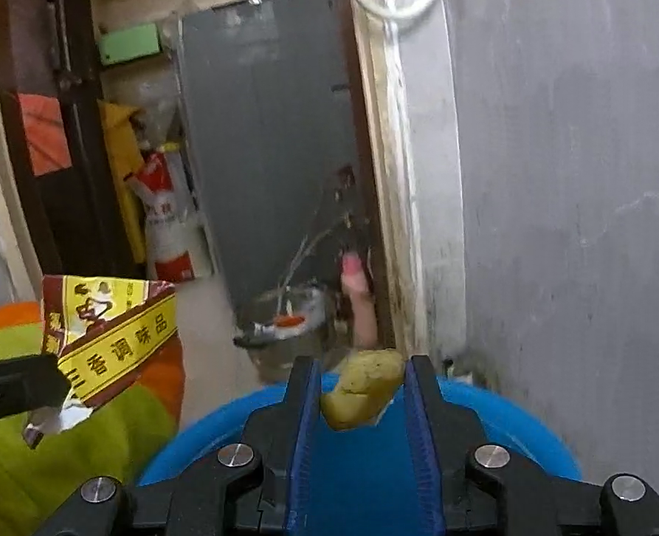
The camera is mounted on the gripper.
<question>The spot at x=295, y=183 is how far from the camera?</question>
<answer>about 44.0 inches</answer>
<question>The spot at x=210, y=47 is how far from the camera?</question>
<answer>about 37.3 inches</answer>
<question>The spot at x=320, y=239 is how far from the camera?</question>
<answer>about 44.9 inches</answer>
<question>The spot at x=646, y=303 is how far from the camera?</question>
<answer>about 16.6 inches</answer>
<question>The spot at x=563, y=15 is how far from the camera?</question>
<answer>about 16.7 inches</answer>
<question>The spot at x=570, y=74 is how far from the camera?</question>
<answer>about 17.8 inches</answer>
